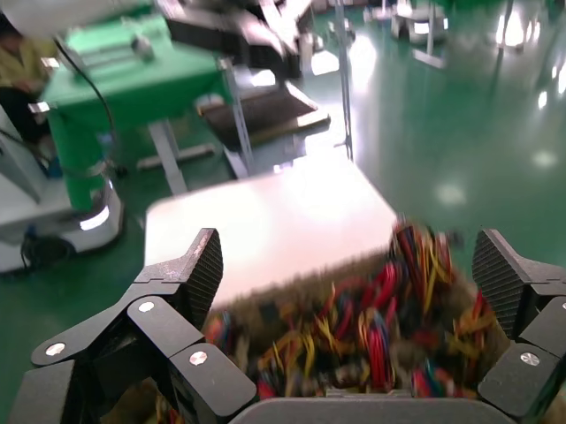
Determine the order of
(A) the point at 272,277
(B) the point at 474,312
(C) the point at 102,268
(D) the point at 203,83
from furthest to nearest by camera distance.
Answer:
(C) the point at 102,268 > (D) the point at 203,83 > (A) the point at 272,277 > (B) the point at 474,312

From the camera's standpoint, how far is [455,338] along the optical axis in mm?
333

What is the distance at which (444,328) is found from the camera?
0.373 m

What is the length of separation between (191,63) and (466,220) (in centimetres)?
121.6

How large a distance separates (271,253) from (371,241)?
0.674 ft

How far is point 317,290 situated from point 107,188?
66.20 inches

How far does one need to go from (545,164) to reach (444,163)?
48.2 centimetres

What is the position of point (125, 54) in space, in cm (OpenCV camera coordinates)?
(-55.2, -55.6, 142.2)

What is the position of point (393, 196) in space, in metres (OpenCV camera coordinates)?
(0.516, -0.072, 1.764)

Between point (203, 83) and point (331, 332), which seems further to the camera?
point (203, 83)

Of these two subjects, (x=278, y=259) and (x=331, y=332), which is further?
(x=278, y=259)

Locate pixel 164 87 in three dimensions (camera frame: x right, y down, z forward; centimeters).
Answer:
(-35.4, -37.9, 121.1)

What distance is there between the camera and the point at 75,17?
47.2 centimetres

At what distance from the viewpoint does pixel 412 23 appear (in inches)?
137.69

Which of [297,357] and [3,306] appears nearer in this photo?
[297,357]

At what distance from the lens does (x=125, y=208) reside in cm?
204.8

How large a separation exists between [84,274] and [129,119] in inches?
30.97

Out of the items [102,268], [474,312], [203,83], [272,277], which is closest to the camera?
[474,312]

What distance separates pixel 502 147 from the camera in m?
1.952

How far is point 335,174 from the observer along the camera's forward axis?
990mm

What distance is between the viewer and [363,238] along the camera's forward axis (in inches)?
30.73

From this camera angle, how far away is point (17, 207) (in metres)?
1.608

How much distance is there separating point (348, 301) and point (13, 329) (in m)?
1.571
